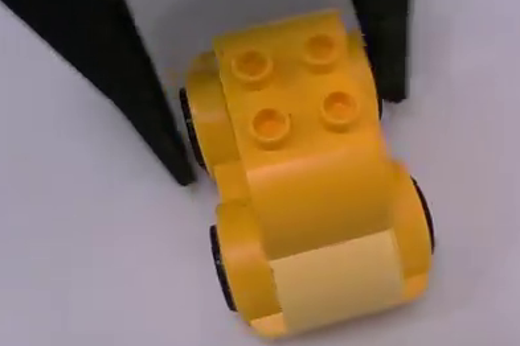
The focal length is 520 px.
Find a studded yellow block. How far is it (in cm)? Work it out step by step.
Pixel: (323, 231)
Edges: (266, 26), (343, 319)
Span in the image = √((343 - 266)² + (319 - 26)²) = 303 px
True span ≈ 7.8 cm
Depth = focal length × true span / span in the image = 520 × 7.8 / 303 = 13.4 cm
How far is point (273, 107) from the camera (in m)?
0.116
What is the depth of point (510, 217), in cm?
16.9
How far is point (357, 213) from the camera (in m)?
0.122
